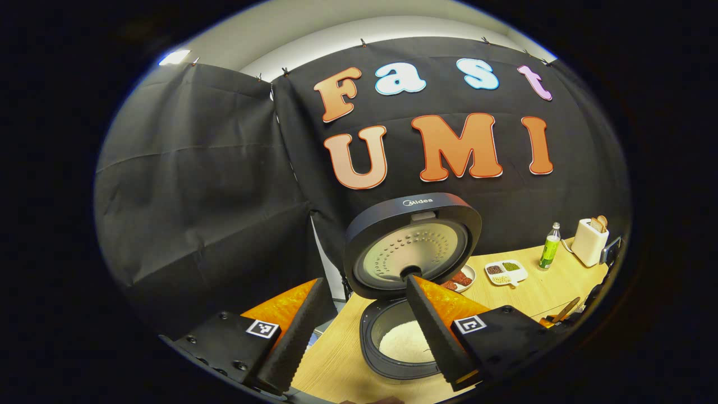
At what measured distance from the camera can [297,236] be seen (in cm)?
94.1

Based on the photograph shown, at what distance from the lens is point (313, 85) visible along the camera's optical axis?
2.655ft

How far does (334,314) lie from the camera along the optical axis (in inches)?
50.07

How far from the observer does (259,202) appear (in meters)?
0.72

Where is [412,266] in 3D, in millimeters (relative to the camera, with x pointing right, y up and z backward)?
(97, -133, -301)

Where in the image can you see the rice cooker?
(391, 363)

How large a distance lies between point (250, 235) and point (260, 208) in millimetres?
153

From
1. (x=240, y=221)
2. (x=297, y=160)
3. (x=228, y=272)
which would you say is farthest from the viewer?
(x=297, y=160)

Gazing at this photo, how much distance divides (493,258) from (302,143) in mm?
1180

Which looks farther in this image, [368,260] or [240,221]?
[240,221]

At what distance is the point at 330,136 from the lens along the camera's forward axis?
2.784ft

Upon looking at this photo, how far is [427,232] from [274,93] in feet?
4.29

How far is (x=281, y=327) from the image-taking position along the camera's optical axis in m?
0.07

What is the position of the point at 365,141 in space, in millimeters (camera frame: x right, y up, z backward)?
(25, 318, -774)

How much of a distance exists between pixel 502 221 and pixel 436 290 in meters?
0.75

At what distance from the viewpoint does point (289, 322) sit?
0.07 m

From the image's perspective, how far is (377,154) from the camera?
0.76 meters

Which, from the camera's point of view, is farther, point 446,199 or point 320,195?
point 320,195
